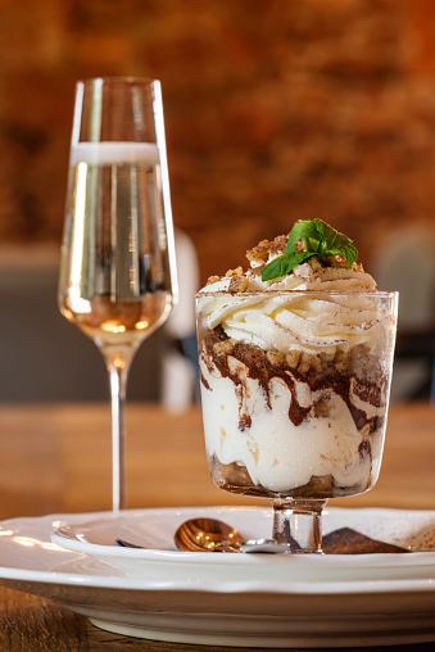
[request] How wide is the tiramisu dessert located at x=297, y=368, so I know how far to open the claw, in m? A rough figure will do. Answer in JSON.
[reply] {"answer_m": 0.08}
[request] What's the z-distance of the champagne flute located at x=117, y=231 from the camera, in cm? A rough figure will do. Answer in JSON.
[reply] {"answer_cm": 88}
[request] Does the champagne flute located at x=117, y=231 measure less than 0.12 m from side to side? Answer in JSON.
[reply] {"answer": true}
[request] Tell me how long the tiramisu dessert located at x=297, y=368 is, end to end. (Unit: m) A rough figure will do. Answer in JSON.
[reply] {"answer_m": 0.12}
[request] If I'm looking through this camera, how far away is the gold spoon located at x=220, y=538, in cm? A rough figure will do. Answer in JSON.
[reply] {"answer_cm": 72}
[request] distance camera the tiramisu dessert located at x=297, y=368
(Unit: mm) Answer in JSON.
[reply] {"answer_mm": 669}
